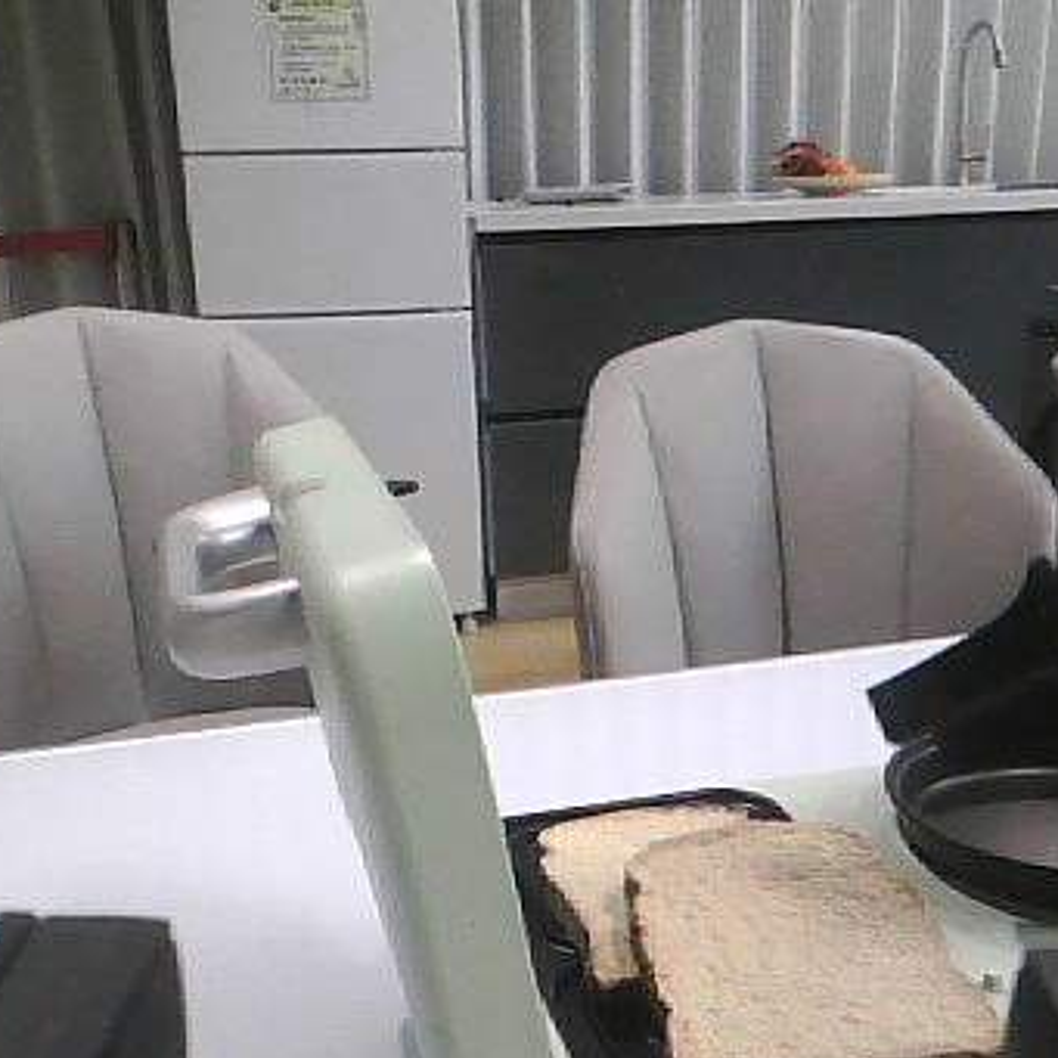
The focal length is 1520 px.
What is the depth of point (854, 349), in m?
1.51
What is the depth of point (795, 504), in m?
1.51
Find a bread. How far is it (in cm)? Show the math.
Pixel: (795, 960)
Edges: (653, 988), (941, 946)
Size in the image = √((941 - 653)² + (988 - 946)²) = 291 px
Actual size ≈ 9.7 cm
Distance = focal length × actual size / size in the image = 1520 × 9.7 / 291 = 50.7 cm
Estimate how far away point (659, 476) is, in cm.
145.5
